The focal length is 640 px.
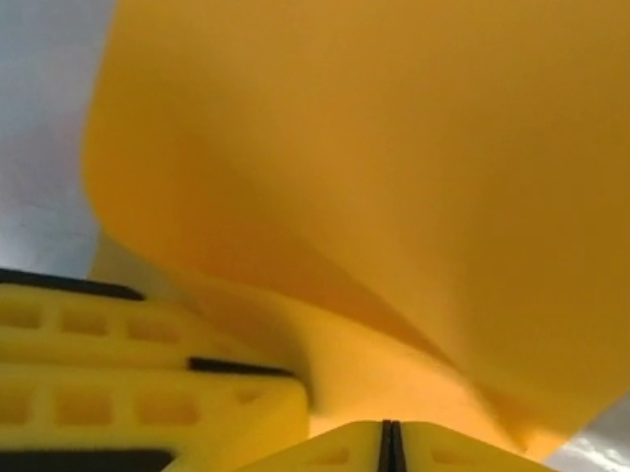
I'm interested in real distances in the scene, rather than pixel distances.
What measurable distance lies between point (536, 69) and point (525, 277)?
29 millimetres

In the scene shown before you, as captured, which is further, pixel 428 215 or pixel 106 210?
pixel 106 210

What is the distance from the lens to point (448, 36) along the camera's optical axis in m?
0.076

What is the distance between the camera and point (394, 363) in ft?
0.358

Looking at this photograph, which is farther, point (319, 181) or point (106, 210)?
point (106, 210)

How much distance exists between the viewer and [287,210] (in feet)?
0.351

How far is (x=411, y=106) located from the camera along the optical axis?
84 millimetres

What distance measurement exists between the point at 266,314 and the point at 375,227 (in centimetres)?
3.6

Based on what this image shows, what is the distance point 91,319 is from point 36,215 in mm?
47

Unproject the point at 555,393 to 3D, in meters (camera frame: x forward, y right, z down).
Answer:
(0.092, 0.036, 0.023)

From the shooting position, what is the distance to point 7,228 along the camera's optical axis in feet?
0.556

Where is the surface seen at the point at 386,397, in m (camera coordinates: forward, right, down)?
(0.115, 0.013, 0.029)

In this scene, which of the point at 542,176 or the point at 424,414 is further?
the point at 424,414

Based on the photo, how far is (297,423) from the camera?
118 mm

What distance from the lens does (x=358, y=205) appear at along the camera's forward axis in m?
0.097

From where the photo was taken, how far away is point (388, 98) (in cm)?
8.5
